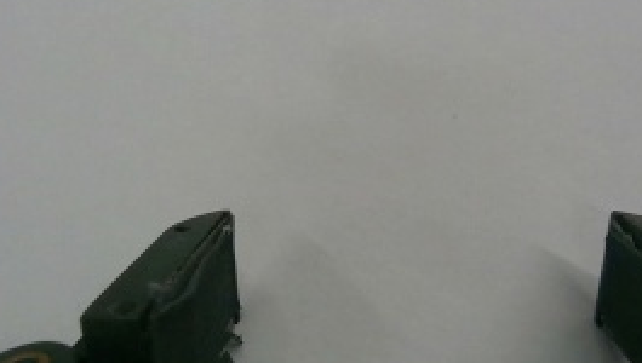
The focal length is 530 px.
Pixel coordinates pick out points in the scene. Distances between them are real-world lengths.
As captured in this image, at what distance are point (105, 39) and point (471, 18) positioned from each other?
101mm

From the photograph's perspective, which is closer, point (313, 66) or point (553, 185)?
point (553, 185)

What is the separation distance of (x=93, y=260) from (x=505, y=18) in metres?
0.121

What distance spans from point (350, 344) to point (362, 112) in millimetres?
58

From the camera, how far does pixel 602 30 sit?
0.462ft

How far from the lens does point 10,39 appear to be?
15.6cm

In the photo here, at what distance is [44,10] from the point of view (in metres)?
0.162

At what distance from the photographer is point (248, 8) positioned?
155 millimetres

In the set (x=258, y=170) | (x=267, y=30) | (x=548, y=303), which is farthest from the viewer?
(x=267, y=30)

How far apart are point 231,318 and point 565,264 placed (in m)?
0.068

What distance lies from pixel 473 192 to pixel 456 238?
0.041 ft

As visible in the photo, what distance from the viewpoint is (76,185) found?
0.413 ft

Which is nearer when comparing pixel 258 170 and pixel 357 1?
pixel 258 170

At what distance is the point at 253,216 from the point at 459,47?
7.2 centimetres

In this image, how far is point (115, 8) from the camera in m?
0.159

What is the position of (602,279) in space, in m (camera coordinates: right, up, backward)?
(0.050, -0.017, -0.087)

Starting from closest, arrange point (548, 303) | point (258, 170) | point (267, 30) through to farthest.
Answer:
point (548, 303) < point (258, 170) < point (267, 30)

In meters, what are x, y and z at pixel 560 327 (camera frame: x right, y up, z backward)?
(0.047, -0.029, -0.097)

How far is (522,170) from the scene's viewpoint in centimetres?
11.8

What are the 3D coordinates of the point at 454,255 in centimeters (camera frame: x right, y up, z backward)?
(2.8, -1.6, -10.7)

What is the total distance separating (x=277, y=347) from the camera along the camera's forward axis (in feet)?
0.329

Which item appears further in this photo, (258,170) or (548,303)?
(258,170)

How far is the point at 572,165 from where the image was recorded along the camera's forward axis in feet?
0.384
